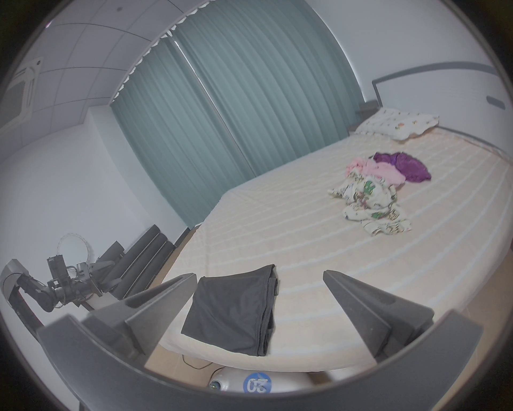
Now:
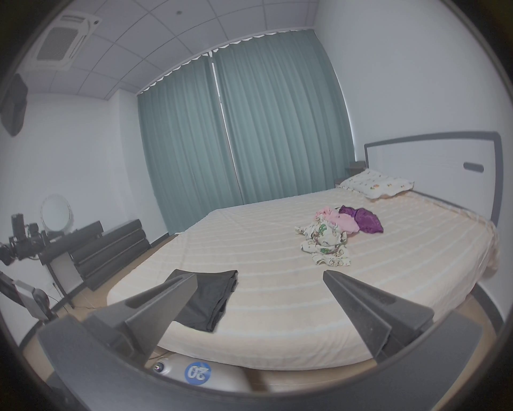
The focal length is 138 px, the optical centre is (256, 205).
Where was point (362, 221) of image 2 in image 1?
[406, 168]
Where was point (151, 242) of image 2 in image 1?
[174, 242]
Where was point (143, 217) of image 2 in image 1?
[158, 220]
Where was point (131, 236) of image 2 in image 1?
[153, 244]
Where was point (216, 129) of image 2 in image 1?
[202, 107]
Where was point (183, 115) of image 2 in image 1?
[163, 105]
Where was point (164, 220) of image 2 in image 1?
[180, 215]
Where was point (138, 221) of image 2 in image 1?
[154, 226]
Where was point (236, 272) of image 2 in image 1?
[273, 267]
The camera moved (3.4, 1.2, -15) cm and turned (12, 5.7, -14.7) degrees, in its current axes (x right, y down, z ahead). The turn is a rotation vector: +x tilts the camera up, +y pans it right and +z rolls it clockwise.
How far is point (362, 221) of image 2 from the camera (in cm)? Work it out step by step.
In image 1: (406, 168)
Lens distortion: too large to triangulate
Depth by eye ≈ 57.3 cm
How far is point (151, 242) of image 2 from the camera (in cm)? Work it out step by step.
In image 1: (174, 242)
Lens distortion: too large to triangulate
Depth by eye ≈ 199.3 cm
